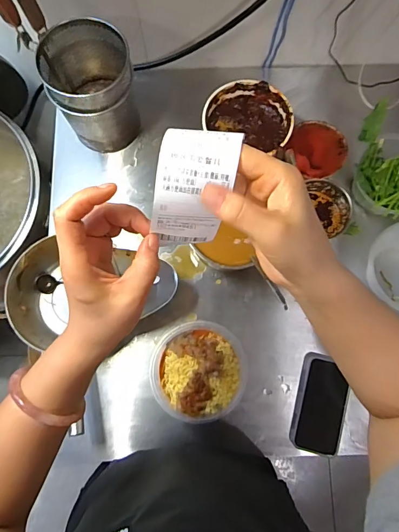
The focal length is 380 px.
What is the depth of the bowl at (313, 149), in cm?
75.0
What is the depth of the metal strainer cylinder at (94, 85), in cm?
72.0
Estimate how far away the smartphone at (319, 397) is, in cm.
67.7
